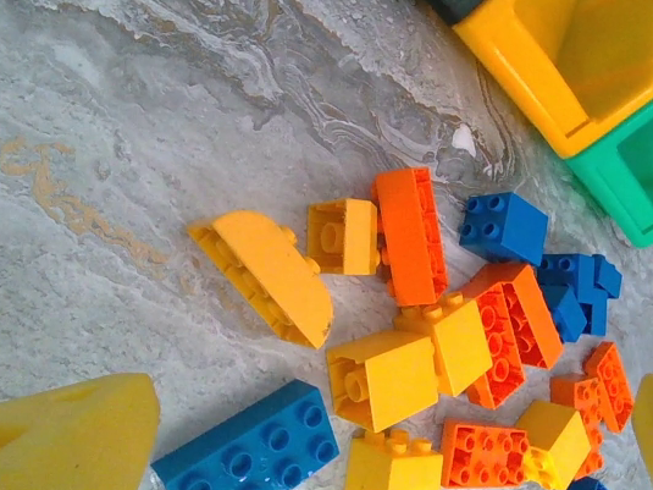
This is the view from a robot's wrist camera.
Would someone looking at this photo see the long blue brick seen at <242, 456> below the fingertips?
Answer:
Yes.
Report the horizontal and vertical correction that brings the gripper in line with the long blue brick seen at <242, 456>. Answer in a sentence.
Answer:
The end effector points straight at the long blue brick seen at <242, 456> after shifting 2.2 inches left and 3.2 inches down.
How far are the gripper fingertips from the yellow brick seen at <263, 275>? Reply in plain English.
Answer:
Distance from the fingertips to the yellow brick seen at <263, 275>: 3.7 inches.
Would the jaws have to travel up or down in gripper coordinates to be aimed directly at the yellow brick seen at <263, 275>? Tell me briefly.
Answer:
You'd move down.
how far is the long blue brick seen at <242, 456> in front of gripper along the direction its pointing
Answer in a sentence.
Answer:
Moving straight along its axis, the tool tip reaches the level of the long blue brick seen at <242, 456> after 2.0 inches.
